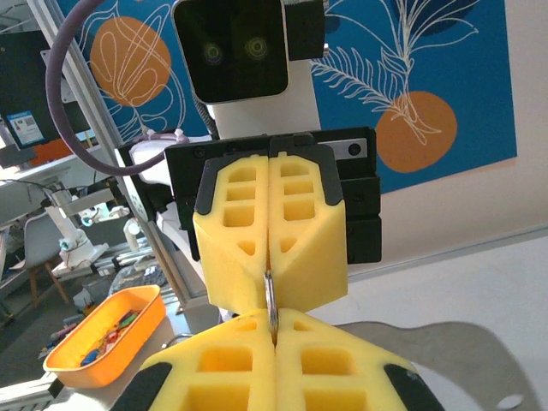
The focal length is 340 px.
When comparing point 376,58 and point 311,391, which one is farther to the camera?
point 376,58

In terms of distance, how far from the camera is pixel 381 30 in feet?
1.996

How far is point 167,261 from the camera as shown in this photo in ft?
2.548

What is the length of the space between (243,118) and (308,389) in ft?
0.449

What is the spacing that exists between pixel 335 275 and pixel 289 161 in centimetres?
4.8

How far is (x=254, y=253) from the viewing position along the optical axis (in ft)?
0.307

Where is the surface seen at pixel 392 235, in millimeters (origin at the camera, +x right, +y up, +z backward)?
(271, -67, -758)

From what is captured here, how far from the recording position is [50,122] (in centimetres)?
76.3

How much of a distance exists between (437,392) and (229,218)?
1.483ft

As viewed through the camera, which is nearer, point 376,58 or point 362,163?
point 362,163

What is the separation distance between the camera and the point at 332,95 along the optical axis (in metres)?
0.652

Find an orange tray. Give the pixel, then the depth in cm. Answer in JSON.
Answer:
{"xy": [104, 336], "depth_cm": 76.1}

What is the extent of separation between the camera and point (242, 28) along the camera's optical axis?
13.0 cm

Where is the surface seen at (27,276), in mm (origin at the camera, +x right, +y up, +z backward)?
(-2415, -698, -3289)

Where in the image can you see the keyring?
(271, 305)

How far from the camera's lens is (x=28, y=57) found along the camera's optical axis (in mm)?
727

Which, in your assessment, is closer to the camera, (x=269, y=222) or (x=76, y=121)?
(x=269, y=222)

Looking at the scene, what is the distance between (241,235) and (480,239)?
790 mm

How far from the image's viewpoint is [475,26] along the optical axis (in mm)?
599
